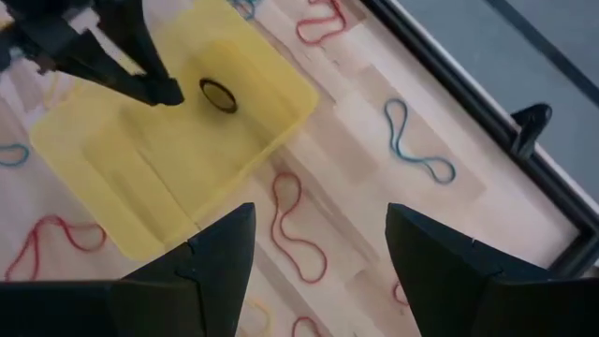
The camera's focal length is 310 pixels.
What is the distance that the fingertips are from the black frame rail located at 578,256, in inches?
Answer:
approx. 16.4 inches
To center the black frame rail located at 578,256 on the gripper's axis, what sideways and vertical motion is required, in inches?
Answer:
right: 12.7 inches, down: 6.6 inches
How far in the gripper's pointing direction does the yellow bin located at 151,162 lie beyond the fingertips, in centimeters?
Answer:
approx. 25.2 centimeters
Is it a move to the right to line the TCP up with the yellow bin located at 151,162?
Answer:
no
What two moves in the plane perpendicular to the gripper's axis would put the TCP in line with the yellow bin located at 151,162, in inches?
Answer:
left: 7.5 inches, down: 2.7 inches
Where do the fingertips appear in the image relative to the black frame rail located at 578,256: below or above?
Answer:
above
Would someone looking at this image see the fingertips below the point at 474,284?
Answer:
no
